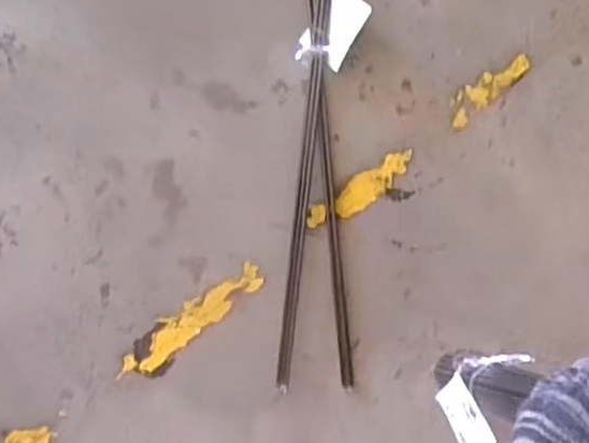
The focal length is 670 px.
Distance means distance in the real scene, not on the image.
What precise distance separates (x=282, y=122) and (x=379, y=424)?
16.56 inches

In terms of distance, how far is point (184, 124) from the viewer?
0.92m

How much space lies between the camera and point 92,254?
923 millimetres

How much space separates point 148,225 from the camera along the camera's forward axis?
3.017 ft

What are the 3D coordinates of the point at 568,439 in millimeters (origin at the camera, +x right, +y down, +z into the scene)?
(130, 104, 307)

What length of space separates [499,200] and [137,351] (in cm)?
52.5

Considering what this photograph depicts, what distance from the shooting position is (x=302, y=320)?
882 mm

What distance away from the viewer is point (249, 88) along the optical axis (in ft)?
3.00

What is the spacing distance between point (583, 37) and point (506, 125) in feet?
0.52

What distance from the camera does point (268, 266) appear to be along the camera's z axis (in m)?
0.89

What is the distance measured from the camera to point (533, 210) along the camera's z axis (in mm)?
876

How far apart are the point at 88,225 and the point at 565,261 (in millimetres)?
643

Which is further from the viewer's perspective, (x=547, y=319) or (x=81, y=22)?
(x=81, y=22)

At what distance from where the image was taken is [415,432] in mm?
850

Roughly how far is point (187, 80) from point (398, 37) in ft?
0.96

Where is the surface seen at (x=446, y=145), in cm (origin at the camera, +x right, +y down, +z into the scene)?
(20.7, -10.3, 89.2)

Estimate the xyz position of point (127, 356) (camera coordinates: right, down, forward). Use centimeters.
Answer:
(-22.0, 17.9, 90.0)

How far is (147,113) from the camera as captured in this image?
927mm

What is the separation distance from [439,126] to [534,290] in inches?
10.04
